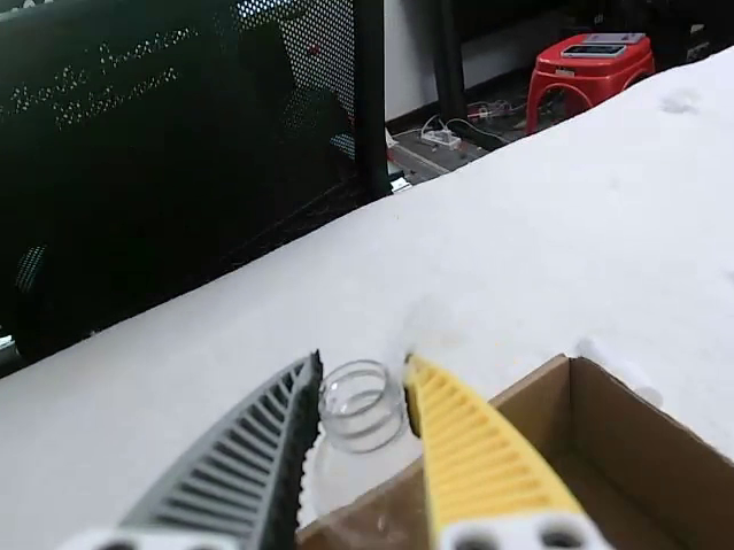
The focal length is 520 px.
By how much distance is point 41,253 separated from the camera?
1.492 feet

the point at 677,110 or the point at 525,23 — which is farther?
the point at 525,23

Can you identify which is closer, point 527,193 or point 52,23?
point 52,23

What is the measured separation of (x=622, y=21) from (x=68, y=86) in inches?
67.21

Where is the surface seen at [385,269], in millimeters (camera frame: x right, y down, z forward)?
(12, -4, 333)

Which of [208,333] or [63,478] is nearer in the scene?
[63,478]

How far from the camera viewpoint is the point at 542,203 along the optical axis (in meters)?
0.36

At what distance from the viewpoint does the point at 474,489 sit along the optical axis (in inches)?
3.46

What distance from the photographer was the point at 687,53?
140.3cm

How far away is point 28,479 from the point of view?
9.68 inches

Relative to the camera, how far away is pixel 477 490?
8.7 centimetres

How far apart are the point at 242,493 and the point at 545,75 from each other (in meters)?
1.63

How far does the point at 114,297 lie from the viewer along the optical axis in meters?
0.52

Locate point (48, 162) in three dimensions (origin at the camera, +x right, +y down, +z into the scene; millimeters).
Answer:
(-243, -86, 397)

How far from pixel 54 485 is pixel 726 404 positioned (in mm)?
301

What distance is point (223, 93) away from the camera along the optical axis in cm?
42.8

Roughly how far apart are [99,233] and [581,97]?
1342mm
